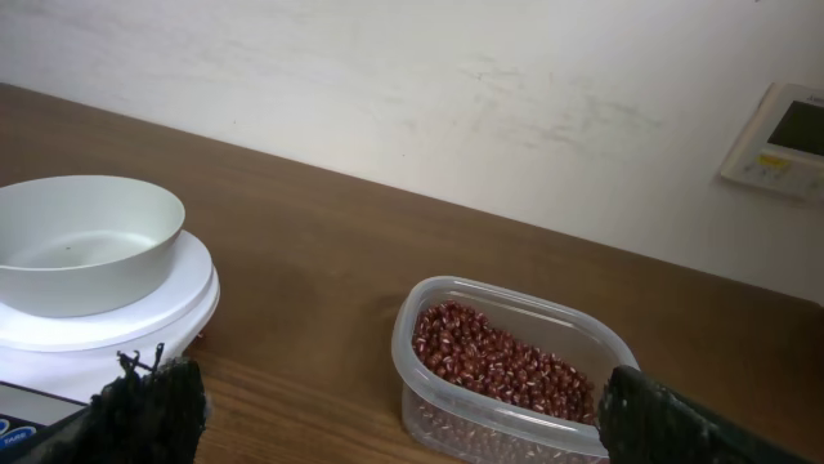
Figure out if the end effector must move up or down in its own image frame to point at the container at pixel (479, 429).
down
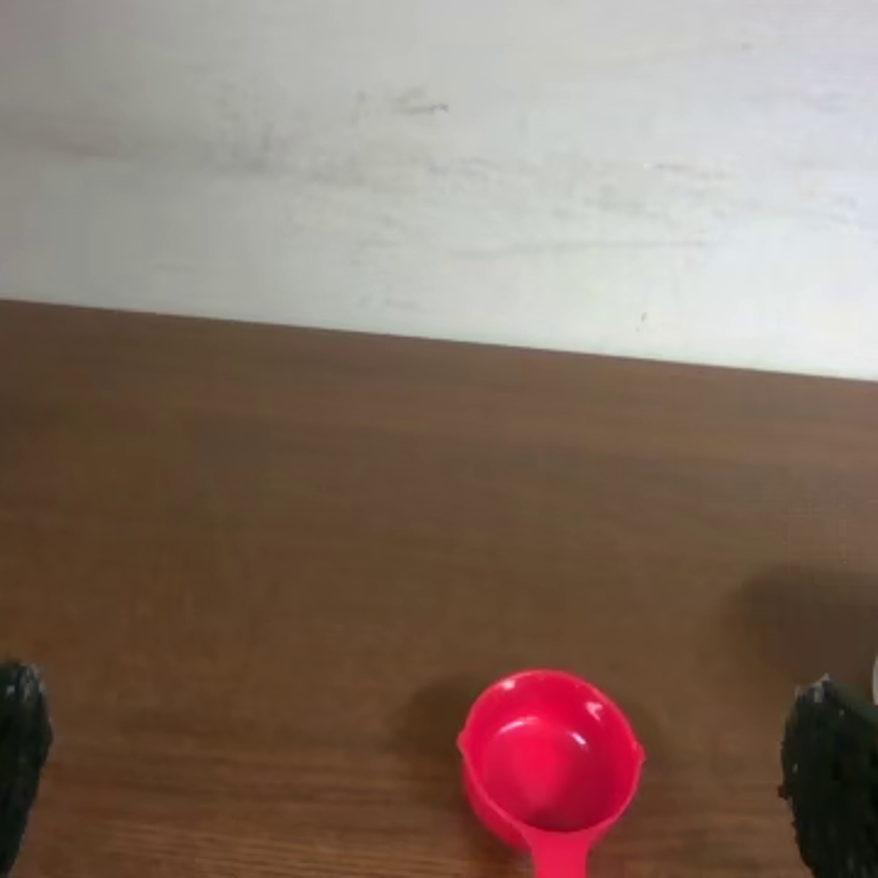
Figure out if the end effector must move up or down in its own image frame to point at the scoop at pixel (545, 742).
down
